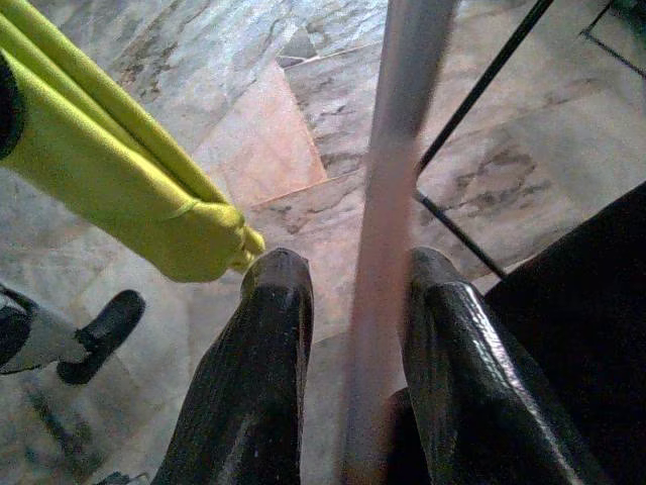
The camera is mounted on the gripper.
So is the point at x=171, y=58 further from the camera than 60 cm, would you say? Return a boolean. True
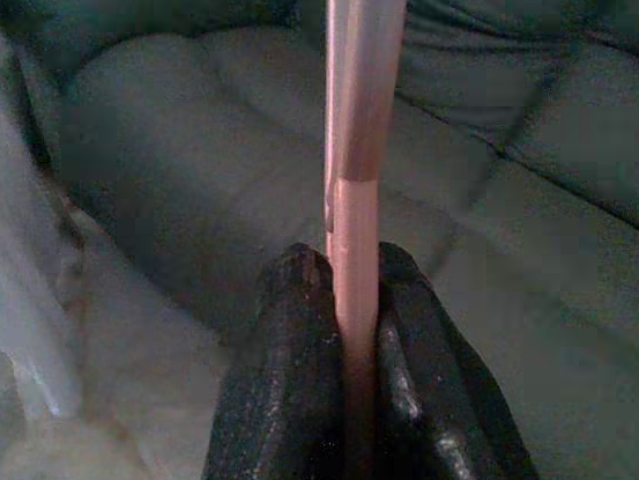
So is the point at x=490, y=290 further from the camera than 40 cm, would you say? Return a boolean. True
